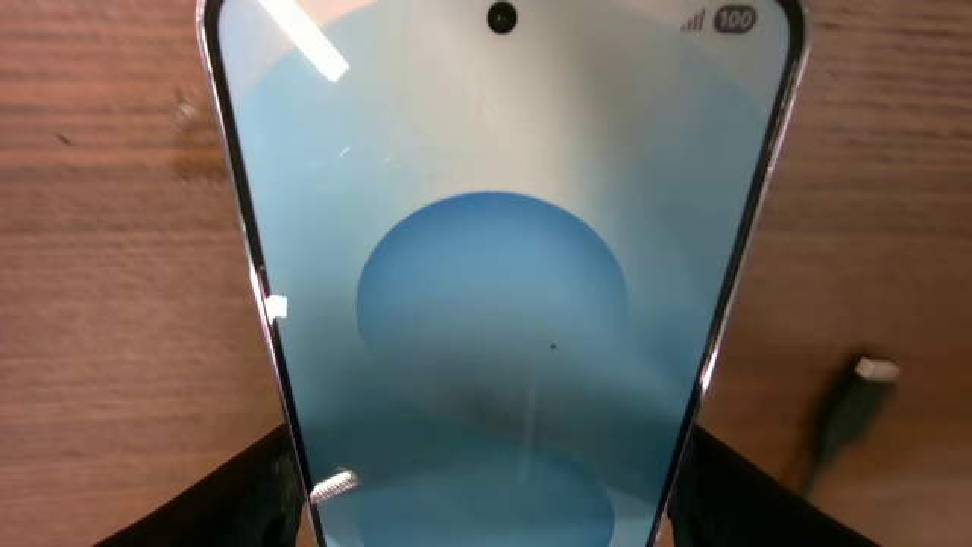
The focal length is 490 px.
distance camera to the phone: 6.3 cm.
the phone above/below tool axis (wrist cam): Up 5.8 cm.
